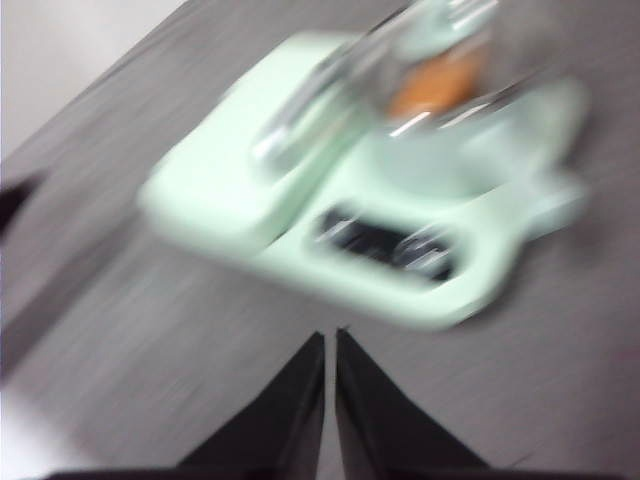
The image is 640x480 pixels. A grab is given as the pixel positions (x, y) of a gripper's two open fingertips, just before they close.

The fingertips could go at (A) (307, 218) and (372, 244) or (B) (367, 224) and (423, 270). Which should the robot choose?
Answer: A

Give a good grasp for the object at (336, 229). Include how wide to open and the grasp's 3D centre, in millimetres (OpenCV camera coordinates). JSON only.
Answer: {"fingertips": [[316, 210], [368, 243]], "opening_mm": 66, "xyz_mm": [12, -11, 389]}

